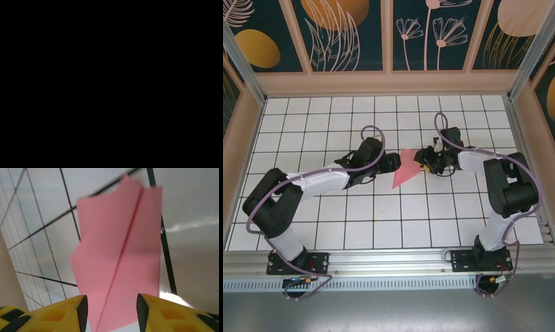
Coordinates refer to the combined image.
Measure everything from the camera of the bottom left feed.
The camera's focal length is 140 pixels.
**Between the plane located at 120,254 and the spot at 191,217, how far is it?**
6.3 cm

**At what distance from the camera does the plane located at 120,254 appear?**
12.1 cm

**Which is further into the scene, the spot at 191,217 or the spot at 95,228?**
The spot at 95,228

